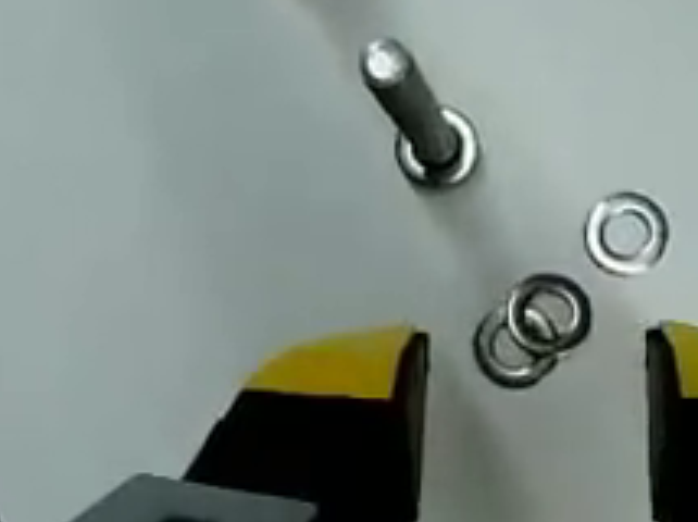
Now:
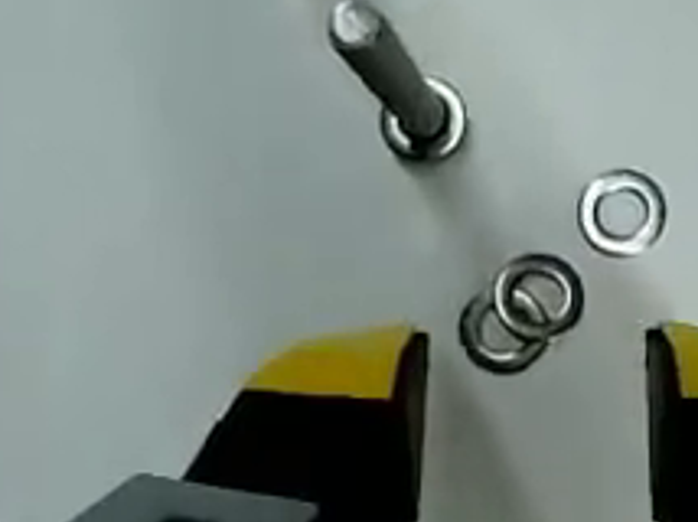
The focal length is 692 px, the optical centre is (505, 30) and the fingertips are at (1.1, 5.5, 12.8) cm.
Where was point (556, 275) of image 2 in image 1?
[564, 293]
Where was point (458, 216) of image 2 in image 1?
[469, 241]
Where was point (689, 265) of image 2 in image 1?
[693, 280]
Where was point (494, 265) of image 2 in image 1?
[505, 286]
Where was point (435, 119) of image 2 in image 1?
[447, 147]
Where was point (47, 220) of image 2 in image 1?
[56, 239]
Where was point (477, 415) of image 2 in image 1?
[486, 428]
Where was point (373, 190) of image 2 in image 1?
[384, 215]
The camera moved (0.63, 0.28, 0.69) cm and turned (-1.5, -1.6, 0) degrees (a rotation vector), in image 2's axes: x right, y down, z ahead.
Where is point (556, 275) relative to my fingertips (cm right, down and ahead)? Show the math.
Match in image 1: (564, 293)
Lens distortion: large, but it mostly cancels out here
Without the rotation = (564, 293) rotated by (1.5, 1.6, 0) degrees = (583, 273)
Disparity in x = 583 - 556 = 27 px
Pixels from centre = 583 - 505 = 78 px
Depth = (focal length * move right - pixels from centre * move ahead) / disparity = (692 * 0.63 - 78 * 0.69) / 27 = (435.96 - 53.82) / 27 = 382.14 / 27 = 14.2 cm
Right of the camera ~ 1.1 cm
Down from the camera ~ 5.2 cm
From the fingertips = (right, down, depth) - fingertips = (1.1, 5.2, 14.2) - (1.1, 5.5, 12.8) = (0.0, -0.3, 1.4) cm
Would the fingertips close on that exact spot? maybe
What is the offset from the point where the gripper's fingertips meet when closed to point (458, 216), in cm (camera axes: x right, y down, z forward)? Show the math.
Match in image 1: (469, 241)
Lens distortion: small
Without the rotation = (469, 241) rotated by (1.5, 1.6, 0) degrees = (489, 221)
Disparity in x = 489 - 458 = 31 px
Pixels from centre = 489 - 505 = -16 px
Depth = (focal length * move right - pixels from centre * move ahead) / disparity = (692 * 0.63 - (-16) * 0.69) / 31 = (435.96 - (-11.04)) / 31 = 447 / 31 = 14.4 cm
Right of the camera = (x - centre x) * depth / focal length = (458 - 505) * 14.4 / 692 = -1.0 cm
Down from the camera = (y - centre y) * depth / focal length = (216 - 30) * 14.4 / 692 = 3.9 cm
From the fingertips = (right, down, depth) - fingertips = (-1.0, 3.9, 14.4) - (1.1, 5.5, 12.8) = (-2.1, -1.6, 1.6) cm
Would the fingertips close on that exact spot? no
